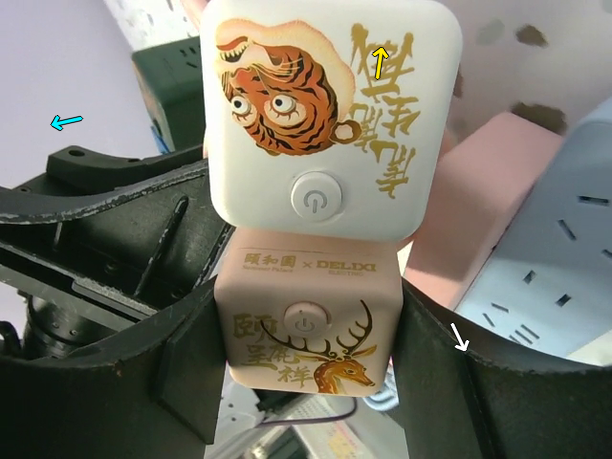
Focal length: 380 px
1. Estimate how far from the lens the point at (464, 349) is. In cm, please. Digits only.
7.4
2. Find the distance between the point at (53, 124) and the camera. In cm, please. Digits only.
66.3
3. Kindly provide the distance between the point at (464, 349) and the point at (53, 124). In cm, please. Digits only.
80.0
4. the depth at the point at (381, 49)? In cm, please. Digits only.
7.6
